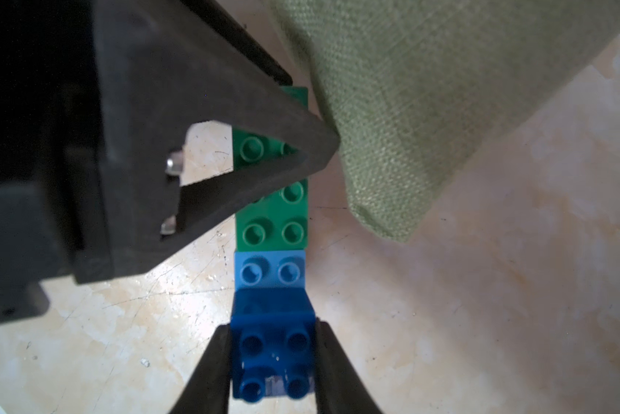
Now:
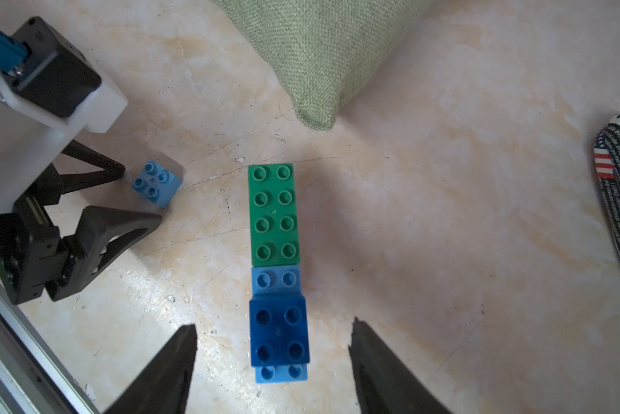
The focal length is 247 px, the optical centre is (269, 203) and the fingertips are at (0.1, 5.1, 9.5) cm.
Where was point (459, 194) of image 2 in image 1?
[526, 281]
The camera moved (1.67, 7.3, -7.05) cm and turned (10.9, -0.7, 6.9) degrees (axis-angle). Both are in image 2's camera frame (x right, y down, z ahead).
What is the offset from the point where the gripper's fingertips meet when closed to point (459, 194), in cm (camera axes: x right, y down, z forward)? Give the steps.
Match in image 1: (526, 281)
Lens distortion: small
Corrected for the turn = (526, 281) rotated by (-10.9, 0.7, -6.9) degrees = (562, 302)
Disparity in y = 302 − 194 = 108 px
Pixels from centre = 302 − 203 = 99 px
Depth = (focal length × move down − pixels from centre × move ahead) / disparity = (247 × 7.3 − 99 × (-7.05)) / 108 = (1803.1 − (-697.95)) / 108 = 2501.05 / 108 = 23.2 cm
Right of the camera = (x − centre x) × depth / focal length = (459 − 269) × 23.2 / 247 = 17.8 cm
Down from the camera = (y − centre y) × depth / focal length = (194 − 203) × 23.2 / 247 = -0.8 cm
From the fingertips = (right, down, depth) − fingertips = (17.8, -0.8, 23.2) − (0.1, 5.1, 9.5) = (17.7, -5.9, 13.7) cm
Between the fingers? no
